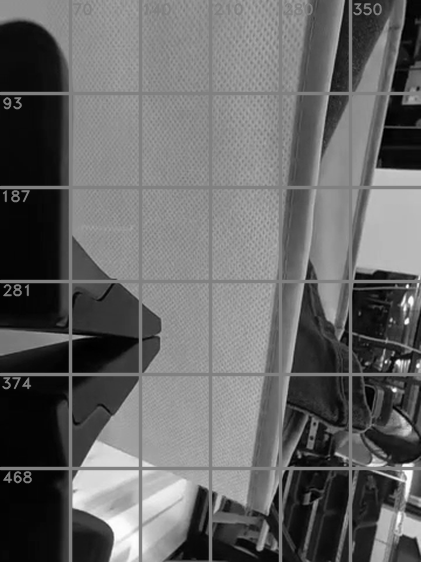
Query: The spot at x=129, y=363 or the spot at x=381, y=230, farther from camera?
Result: the spot at x=381, y=230
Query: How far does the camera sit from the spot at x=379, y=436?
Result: 52.2 cm
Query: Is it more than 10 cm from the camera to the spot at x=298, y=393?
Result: yes
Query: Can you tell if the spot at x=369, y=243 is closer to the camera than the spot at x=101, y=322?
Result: no
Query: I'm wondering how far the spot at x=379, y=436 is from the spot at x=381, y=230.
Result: 29.9 cm
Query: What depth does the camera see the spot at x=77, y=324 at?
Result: 6.2 cm
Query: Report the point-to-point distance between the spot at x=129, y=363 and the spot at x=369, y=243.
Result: 56.8 cm
